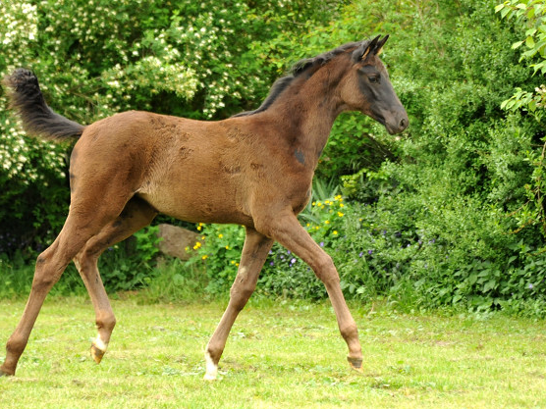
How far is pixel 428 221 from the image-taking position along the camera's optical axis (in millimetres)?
21573

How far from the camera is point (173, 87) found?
82.9 feet

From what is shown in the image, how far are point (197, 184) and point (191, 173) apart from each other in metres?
0.11

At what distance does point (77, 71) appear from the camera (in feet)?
87.8

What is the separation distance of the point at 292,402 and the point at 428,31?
1368 centimetres

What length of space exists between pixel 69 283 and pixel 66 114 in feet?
12.0

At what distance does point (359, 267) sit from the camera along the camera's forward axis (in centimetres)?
2293

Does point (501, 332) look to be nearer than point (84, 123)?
Yes

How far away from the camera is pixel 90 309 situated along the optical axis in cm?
2474

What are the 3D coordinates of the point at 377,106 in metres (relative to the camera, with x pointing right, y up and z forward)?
(0.82, 0.77, 12.71)

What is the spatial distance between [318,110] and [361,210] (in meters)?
12.2

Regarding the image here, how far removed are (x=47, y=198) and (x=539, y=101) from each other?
12.6 meters

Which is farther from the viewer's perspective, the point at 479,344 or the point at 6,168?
the point at 6,168

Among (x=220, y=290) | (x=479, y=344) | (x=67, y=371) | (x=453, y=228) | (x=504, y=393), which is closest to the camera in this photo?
(x=504, y=393)

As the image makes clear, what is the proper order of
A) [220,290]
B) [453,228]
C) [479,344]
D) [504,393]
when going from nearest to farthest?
[504,393] < [479,344] < [453,228] < [220,290]

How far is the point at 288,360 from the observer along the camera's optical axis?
14.2 metres

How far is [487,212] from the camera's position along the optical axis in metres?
19.9

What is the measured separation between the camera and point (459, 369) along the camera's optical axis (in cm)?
1324

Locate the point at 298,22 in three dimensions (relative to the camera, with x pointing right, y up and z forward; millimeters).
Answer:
(492, 3586, 31917)

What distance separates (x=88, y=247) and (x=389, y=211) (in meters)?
10.4

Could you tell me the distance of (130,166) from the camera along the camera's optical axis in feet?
41.0

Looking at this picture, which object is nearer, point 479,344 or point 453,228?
point 479,344

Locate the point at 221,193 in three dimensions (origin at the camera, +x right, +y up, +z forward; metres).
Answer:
(-0.39, 0.08, 12.40)
